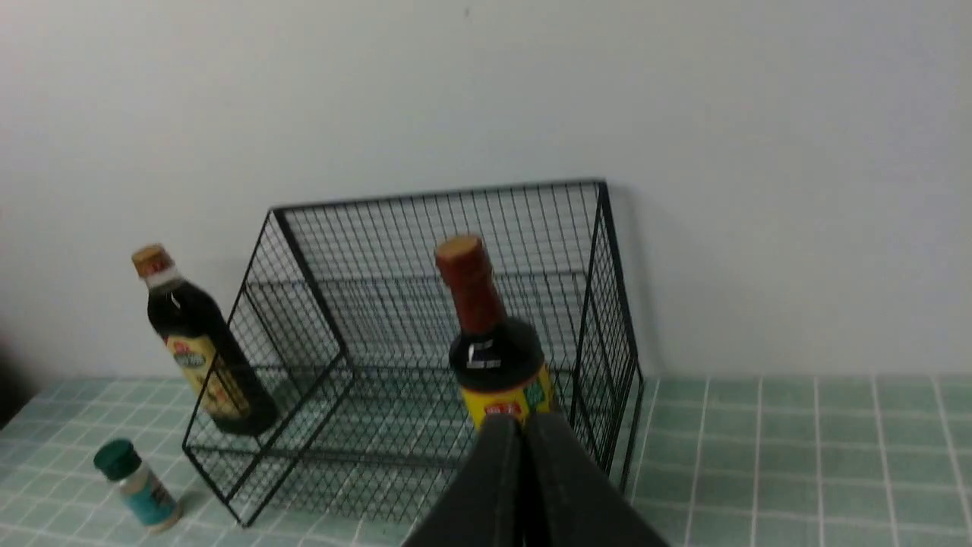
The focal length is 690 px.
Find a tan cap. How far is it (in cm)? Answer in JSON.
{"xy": [149, 259], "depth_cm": 66.0}
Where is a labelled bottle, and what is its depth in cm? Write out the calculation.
Location: (187, 321)
Edge pixels: (143, 248), (257, 435)
Apparent span = √((257 − 143)² + (435 − 248)²) = 219 px
Real span ≈ 23.8 cm
Depth = focal length × real span ÷ apparent span = 690 × 23.8 ÷ 219 = 75.0 cm
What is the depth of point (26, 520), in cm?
76.5
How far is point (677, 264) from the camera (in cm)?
62.5
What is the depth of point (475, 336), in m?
0.455
